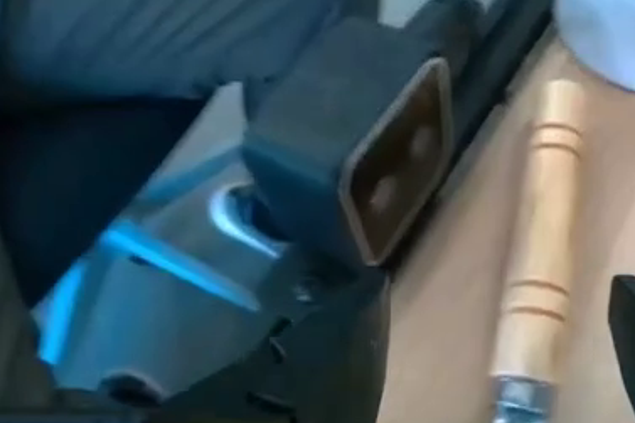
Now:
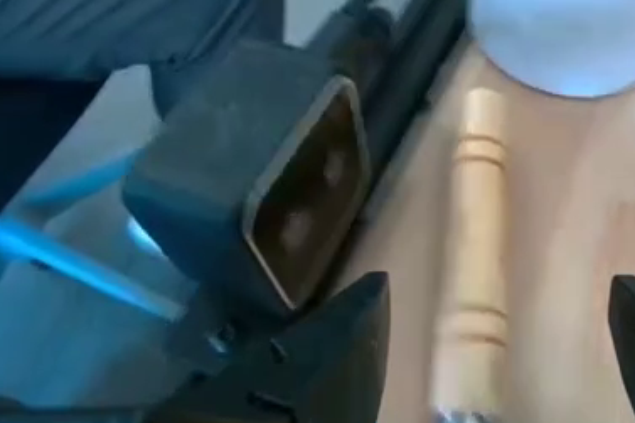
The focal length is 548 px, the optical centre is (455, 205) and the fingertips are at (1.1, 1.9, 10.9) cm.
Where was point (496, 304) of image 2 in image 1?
[557, 281]
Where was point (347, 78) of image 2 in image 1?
[442, 59]
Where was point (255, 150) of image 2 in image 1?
[356, 118]
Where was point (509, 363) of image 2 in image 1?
[569, 336]
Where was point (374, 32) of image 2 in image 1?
[468, 20]
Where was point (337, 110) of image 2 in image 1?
[424, 91]
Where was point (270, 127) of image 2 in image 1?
[371, 98]
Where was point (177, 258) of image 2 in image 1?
[278, 212]
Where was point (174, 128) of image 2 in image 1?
[285, 94]
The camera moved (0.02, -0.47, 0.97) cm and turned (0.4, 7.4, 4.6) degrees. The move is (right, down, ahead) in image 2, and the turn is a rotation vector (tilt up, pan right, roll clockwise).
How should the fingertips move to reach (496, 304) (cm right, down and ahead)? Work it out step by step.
In image 1: (557, 281)
Lens distortion: small
Without the rotation = (557, 281) rotated by (-0.4, -7.4, -4.6) degrees = (491, 278)
Parallax in y = 278 - 304 = -26 px
Pixels from centre = 278 - 205 = 73 px
Depth = (focal length * move down - pixels from centre * move ahead) / parallax = (548 * (-0.47) - 73 * 0.97) / (-26) = (-257.56 - 70.81) / (-26) = -328.37 / (-26) = 12.6 cm
Right of the camera = (x - centre x) * depth / focal length = (496 - 455) * 12.6 / 548 = 0.9 cm
Down from the camera = (y - centre y) * depth / focal length = (304 - 205) * 12.6 / 548 = 2.3 cm
From the fingertips = (right, down, depth) - fingertips = (0.9, 2.3, 12.6) - (1.1, 1.9, 10.9) = (-0.2, 0.4, 1.7) cm
Between the fingers? no
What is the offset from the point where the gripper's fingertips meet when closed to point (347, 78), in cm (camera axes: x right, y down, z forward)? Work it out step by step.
In image 1: (442, 59)
Lens distortion: small, but the point shifts too little to triangulate reliably
Estimated depth ~ 11.4 cm
Right of the camera = (x - centre x) * depth / focal length = (347 - 455) * 11.4 / 548 = -2.2 cm
Down from the camera = (y - centre y) * depth / focal length = (78 - 205) * 11.4 / 548 = -2.6 cm
From the fingertips = (right, down, depth) - fingertips = (-2.2, -2.6, 11.4) - (1.1, 1.9, 10.9) = (-3.3, -4.5, 0.5) cm
Between the fingers? no
